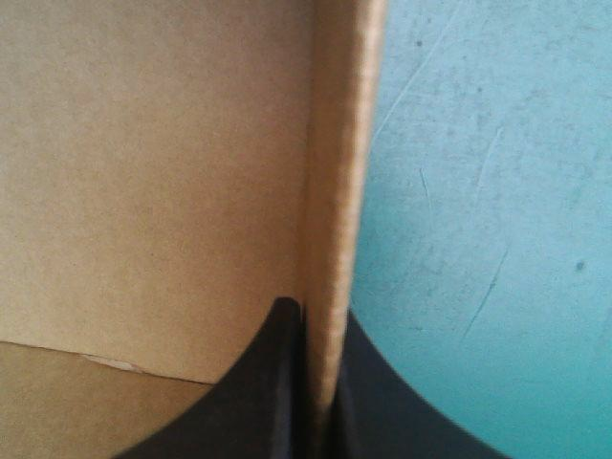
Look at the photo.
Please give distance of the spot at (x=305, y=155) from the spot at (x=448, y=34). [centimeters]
8.2 centimeters.
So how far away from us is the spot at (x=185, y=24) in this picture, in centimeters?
16.6 centimeters.
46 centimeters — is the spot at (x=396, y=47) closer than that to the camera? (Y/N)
Y.
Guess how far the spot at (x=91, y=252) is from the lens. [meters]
0.192 meters.
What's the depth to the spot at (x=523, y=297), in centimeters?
20.7 centimeters.
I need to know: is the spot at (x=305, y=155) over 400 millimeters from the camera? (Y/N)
N.
